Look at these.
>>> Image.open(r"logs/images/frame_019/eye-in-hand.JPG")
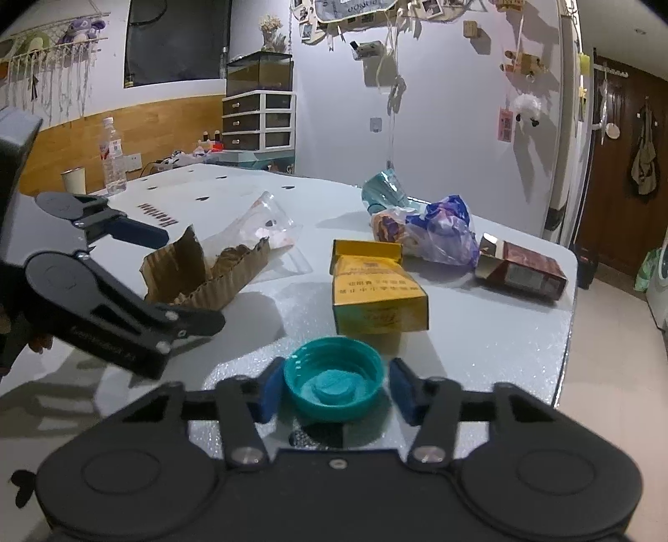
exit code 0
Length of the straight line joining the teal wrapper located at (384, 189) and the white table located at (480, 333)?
23.9 centimetres.

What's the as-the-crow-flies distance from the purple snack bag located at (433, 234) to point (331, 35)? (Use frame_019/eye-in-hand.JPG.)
128.2 centimetres.

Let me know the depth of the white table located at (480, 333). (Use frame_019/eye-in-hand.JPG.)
20.8 centimetres.

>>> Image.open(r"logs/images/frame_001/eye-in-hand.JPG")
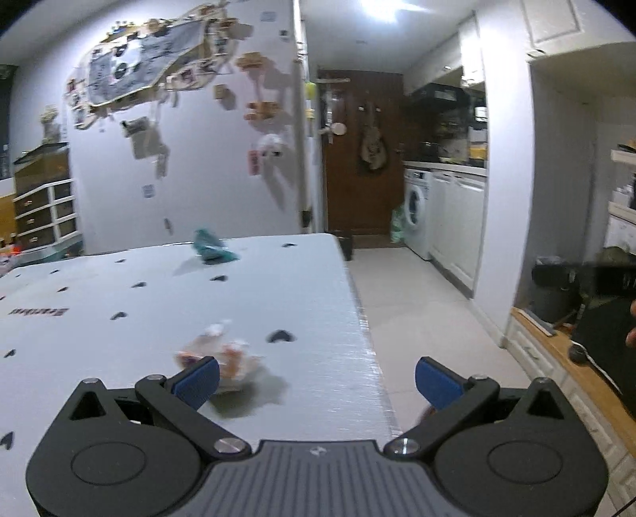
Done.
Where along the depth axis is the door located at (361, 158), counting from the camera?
303.8 centimetres.

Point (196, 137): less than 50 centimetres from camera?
No.

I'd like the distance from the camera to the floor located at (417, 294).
208.0 centimetres.

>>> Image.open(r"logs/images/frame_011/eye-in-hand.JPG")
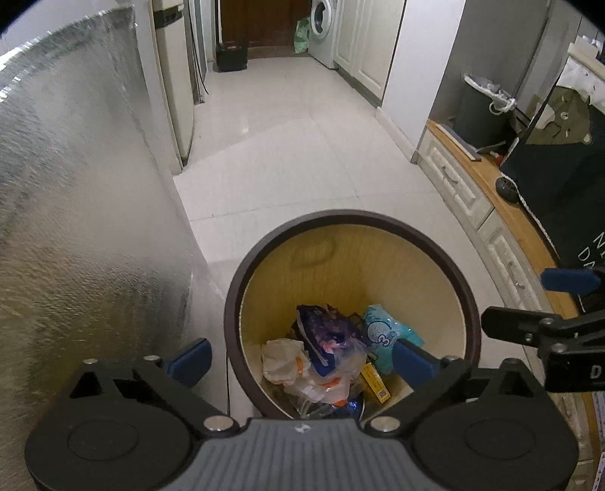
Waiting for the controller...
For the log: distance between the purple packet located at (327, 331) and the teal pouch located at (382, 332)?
7.6 centimetres.

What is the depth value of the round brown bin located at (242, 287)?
26.2 centimetres.

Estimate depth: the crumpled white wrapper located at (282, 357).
35.0 centimetres.

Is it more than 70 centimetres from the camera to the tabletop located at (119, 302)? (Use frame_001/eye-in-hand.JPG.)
No.

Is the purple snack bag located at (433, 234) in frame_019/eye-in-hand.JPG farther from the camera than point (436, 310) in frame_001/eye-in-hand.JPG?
No.

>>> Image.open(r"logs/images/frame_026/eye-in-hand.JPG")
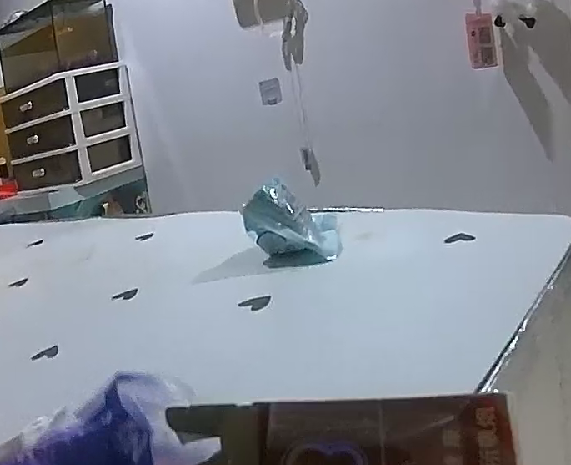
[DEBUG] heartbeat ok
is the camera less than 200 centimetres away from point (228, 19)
Yes.

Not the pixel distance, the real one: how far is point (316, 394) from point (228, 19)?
122.2 centimetres.

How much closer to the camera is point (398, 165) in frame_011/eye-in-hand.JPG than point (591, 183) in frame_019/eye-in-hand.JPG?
75.2 centimetres.

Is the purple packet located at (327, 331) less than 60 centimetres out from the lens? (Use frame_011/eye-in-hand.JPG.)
Yes.

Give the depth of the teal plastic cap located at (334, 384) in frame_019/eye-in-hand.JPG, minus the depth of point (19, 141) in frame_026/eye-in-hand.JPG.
-148.8 centimetres.

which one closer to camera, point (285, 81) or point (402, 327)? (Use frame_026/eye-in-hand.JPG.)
Point (402, 327).

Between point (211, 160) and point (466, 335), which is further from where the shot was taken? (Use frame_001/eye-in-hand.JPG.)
Point (466, 335).

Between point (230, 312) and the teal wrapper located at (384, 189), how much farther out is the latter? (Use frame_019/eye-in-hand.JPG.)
15.4 centimetres.

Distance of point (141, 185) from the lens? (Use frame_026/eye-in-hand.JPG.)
171.3 centimetres.

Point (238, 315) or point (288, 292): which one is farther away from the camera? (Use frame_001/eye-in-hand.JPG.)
Point (288, 292).

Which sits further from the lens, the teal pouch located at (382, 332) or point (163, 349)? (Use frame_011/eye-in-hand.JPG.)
The teal pouch located at (382, 332).

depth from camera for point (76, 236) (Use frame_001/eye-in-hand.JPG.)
113.0 centimetres.

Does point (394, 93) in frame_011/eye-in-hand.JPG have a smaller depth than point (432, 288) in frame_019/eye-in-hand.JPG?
No.

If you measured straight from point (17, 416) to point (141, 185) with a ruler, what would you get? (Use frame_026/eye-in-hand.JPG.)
137.1 centimetres.

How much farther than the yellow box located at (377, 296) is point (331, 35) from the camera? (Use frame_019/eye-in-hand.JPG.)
82.4 centimetres.

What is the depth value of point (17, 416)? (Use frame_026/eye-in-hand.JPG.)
38.4 centimetres.

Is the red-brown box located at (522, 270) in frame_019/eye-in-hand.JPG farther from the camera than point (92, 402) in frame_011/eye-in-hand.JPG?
Yes.

